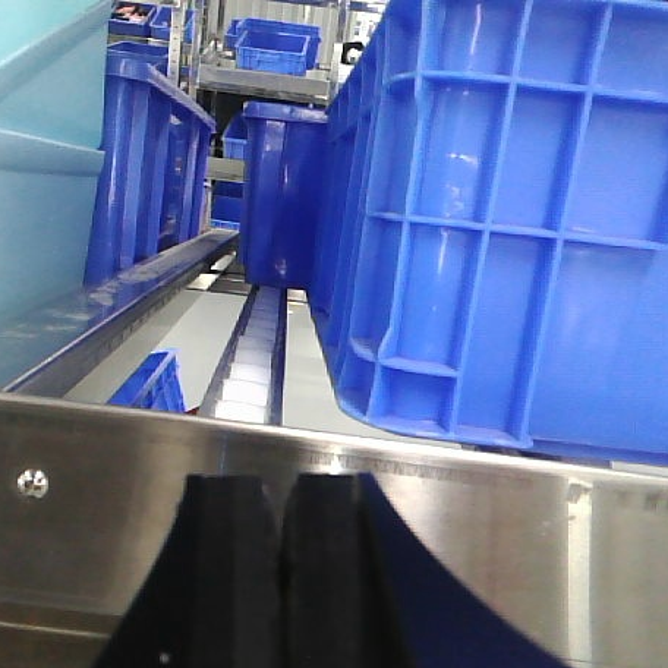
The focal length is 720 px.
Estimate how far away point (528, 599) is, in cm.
21.9
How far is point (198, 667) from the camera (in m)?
0.070
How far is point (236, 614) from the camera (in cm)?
7.8
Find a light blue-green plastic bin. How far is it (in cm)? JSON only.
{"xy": [9, 65], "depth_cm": 34.1}
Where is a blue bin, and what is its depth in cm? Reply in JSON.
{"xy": [286, 132], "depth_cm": 67.9}
